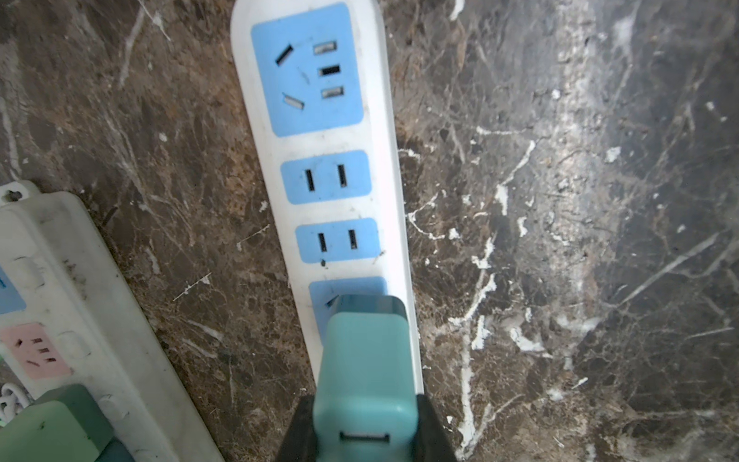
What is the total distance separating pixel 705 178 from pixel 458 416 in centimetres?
15.8

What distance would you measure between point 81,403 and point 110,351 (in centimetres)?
3.8

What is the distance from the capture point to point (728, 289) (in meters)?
0.140

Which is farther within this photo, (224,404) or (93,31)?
(224,404)

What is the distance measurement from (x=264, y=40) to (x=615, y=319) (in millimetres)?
189

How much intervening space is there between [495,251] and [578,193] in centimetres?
4.0

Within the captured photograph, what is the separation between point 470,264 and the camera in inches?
5.92

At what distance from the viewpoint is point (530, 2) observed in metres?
0.114

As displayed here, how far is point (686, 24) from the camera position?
111mm

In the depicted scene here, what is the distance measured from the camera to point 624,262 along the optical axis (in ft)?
0.463

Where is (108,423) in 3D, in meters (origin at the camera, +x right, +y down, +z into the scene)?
(-0.157, 0.108, 0.181)

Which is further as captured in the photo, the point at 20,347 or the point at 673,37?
the point at 20,347

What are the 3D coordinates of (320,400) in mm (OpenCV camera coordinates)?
(-12, 38, 74)

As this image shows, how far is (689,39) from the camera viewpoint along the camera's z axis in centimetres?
11.2

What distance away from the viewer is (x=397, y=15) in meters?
0.120

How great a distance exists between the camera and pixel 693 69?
0.115 meters

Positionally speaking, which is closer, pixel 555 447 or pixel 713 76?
pixel 713 76
